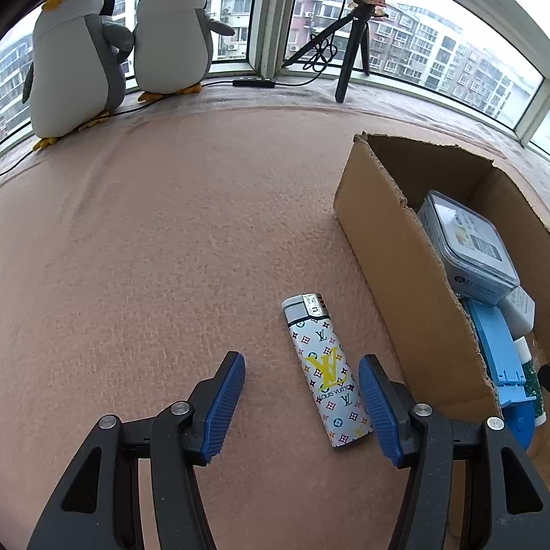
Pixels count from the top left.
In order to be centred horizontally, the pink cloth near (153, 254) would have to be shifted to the right.
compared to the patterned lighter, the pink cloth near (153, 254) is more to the left in this shot.
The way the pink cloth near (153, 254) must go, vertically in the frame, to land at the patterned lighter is down.
